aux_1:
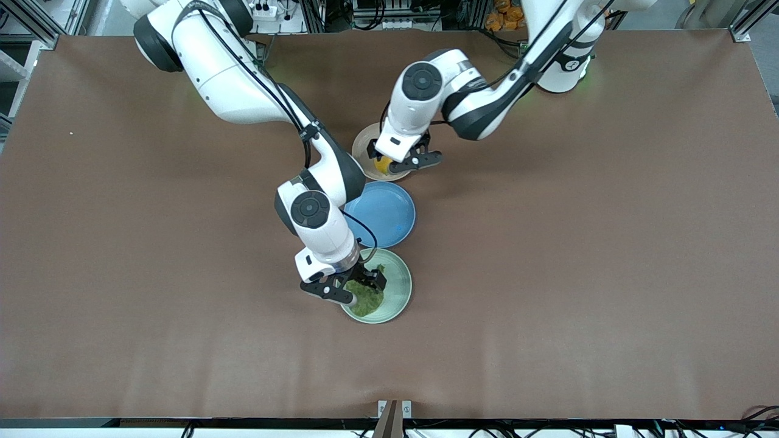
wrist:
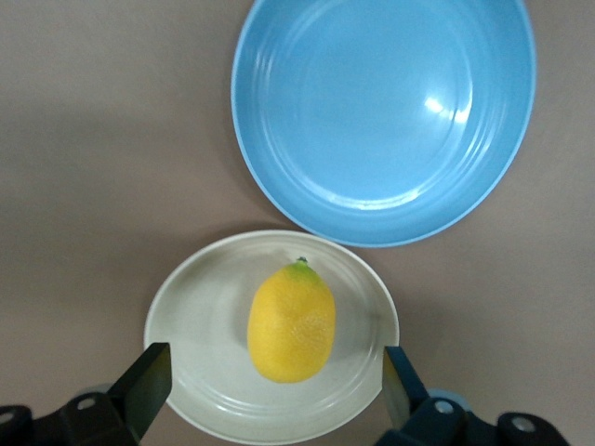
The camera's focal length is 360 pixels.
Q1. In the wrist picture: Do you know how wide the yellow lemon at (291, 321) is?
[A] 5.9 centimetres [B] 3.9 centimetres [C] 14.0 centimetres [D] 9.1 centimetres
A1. [A] 5.9 centimetres

